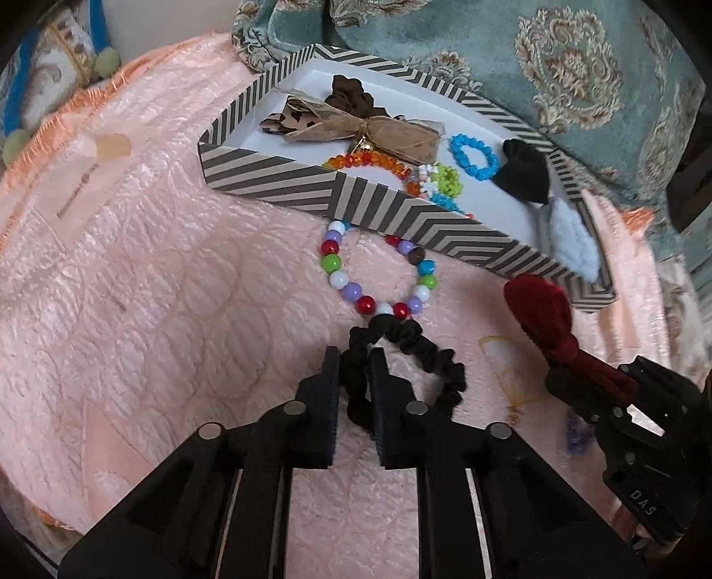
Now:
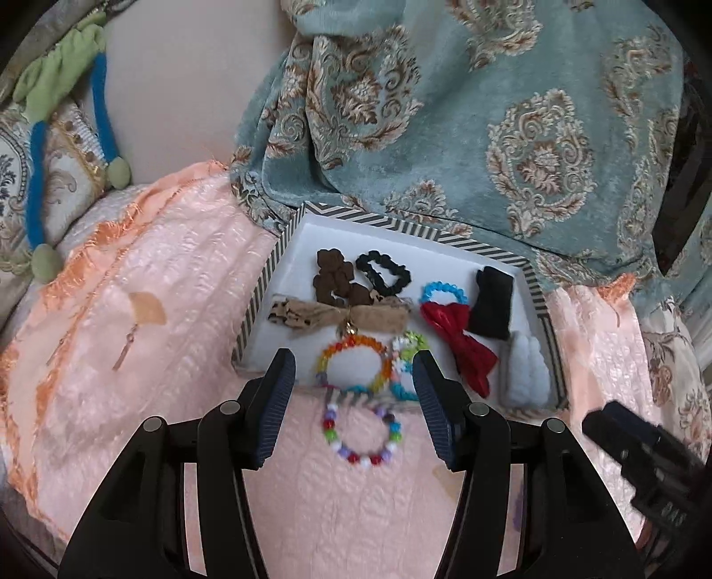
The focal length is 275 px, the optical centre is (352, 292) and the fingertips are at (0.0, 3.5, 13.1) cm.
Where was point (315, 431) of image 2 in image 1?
[308, 260]
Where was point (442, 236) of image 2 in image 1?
[466, 97]
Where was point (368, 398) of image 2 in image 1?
[394, 201]
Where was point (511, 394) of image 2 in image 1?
[558, 254]
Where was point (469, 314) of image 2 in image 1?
[500, 173]
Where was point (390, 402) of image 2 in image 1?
[429, 206]
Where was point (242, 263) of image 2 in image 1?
[231, 95]
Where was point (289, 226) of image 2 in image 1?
[297, 55]
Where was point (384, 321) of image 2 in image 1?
[409, 141]
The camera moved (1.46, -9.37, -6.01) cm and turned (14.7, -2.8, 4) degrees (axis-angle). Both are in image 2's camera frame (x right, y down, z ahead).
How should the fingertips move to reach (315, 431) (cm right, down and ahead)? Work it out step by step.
In image 1: (308, 260)
Lens distortion: too large to triangulate
Estimated depth ≈ 20.3 cm
Right of the camera ≈ -3.1 cm
Down from the camera ≈ 11.4 cm
Offset = (right, down, depth) − fingertips = (-3.1, 11.4, 20.3) − (0.0, 3.5, 13.1) = (-3.1, 7.9, 7.2) cm
If I closed now, would that point be between the fingertips? no
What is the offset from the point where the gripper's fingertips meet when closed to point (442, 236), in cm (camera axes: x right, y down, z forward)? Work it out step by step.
In image 1: (466, 97)
Lens distortion: too large to triangulate
Estimated depth ≈ 34.4 cm
Right of the camera ≈ 11.8 cm
Down from the camera ≈ -7.3 cm
Offset = (right, down, depth) − fingertips = (11.8, -7.3, 34.4) − (0.0, 3.5, 13.1) = (11.8, -10.8, 21.3) cm
If I closed now, would that point be between the fingertips? no
